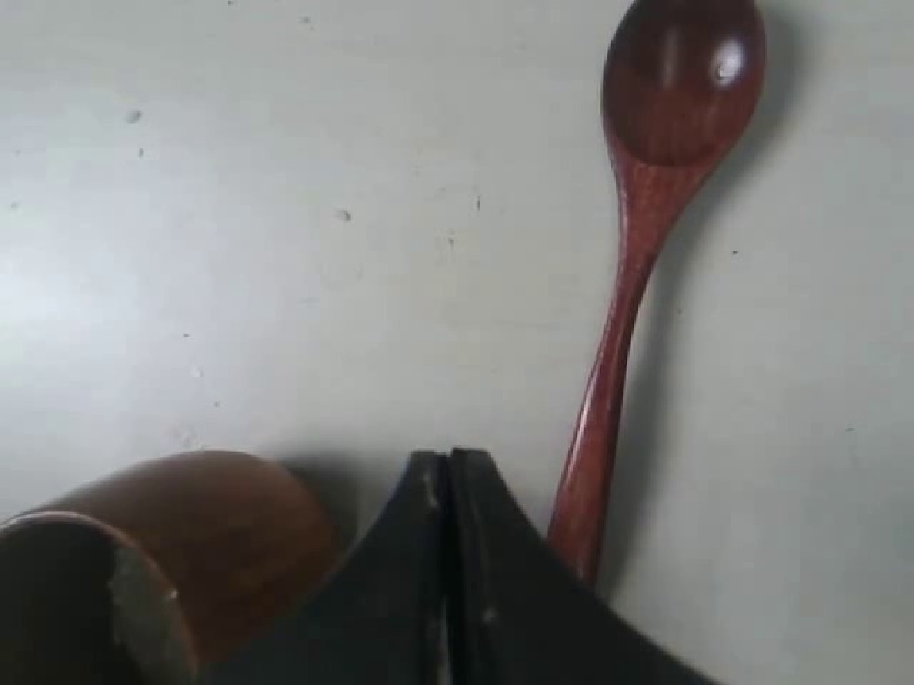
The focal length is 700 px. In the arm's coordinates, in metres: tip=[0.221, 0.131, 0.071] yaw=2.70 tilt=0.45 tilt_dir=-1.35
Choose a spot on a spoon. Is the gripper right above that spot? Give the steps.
Spoon: at (683, 74)
Where the gripper would land: (530, 426)
Gap right in the image ≈ 0.038 m
Gap up in the image ≈ 0.094 m
Image right, in the arm's axes = (cos(yaw), sin(yaw)) = (cos(2.70), sin(2.70)) = (-0.904, 0.427)
Image up, in the arm's axes = (-sin(yaw), cos(yaw)) = (-0.427, -0.904)
Move = gap right × image right + gap up × image up = 0.038 × (-0.904, 0.427) + 0.094 × (-0.427, -0.904) = (-0.074, -0.069) m
New position = tip + move = (0.221, 0.131) + (-0.074, -0.069) = (0.147, 0.062) m
Distance to move = √((-0.074)² + (-0.069)²) = 0.101 m
Lined up (within 0.02 m)? 0.101 ≥ 0.02, so no
